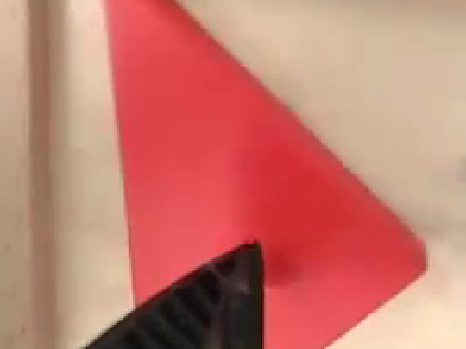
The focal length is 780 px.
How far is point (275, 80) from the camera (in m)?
0.126
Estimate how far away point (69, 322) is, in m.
0.148
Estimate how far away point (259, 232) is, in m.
0.134
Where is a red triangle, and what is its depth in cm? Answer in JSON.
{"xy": [226, 171], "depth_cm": 13.0}
